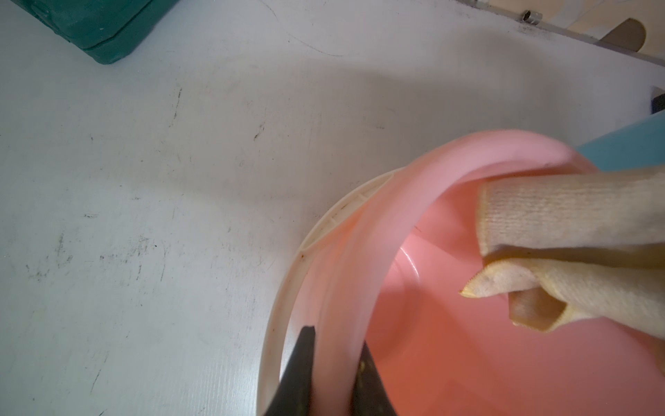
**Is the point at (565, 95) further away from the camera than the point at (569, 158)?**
Yes.

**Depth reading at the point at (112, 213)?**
It's roughly 9.4 inches from the lens.

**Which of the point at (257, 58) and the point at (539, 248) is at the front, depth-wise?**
The point at (539, 248) is closer.

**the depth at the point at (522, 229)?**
The camera is 4.1 inches from the point at (522, 229).

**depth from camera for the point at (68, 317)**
I'd say 8.6 inches.

